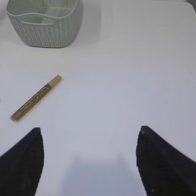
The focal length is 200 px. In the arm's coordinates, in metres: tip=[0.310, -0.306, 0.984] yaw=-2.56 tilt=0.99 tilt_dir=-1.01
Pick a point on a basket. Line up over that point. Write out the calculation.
Basket: pixel (45, 21)
Going straight down, the gripper lands at: (82, 184)
Gap right in the picture ≈ -0.079 m
Gap up in the picture ≈ 0.303 m
Picture right, in the arm's axes = (cos(yaw), sin(yaw)) = (cos(-2.56), sin(-2.56)) = (-0.836, -0.549)
Picture up, in the arm's axes = (-sin(yaw), cos(yaw)) = (0.549, -0.836)
Move = gap right × picture right + gap up × picture up = -0.079 × (-0.836, -0.549) + 0.303 × (0.549, -0.836) = (0.232, -0.210) m
Target = tip + move = (0.310, -0.306) + (0.232, -0.210) = (0.542, -0.516) m
Distance to move = √(0.232² + (-0.210)²) = 0.313 m
Lined up already (within 0.02 m)? 0.313 ≥ 0.02, so no
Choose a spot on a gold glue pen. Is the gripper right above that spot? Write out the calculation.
Gold glue pen: pixel (36, 98)
Going straight down, the gripper lands at: (82, 184)
Gap right in the picture ≈ -0.091 m
Gap up in the picture ≈ 0.153 m
Picture right, in the arm's axes = (cos(yaw), sin(yaw)) = (cos(-2.56), sin(-2.56)) = (-0.836, -0.549)
Picture up, in the arm's axes = (-sin(yaw), cos(yaw)) = (0.549, -0.836)
Move = gap right × picture right + gap up × picture up = -0.091 × (-0.836, -0.549) + 0.153 × (0.549, -0.836) = (0.160, -0.078) m
Target = tip + move = (0.310, -0.306) + (0.160, -0.078) = (0.470, -0.384) m
Distance to move = √(0.160² + (-0.078)²) = 0.178 m
Lined up (within 0.02 m)? 0.178 ≥ 0.02, so no
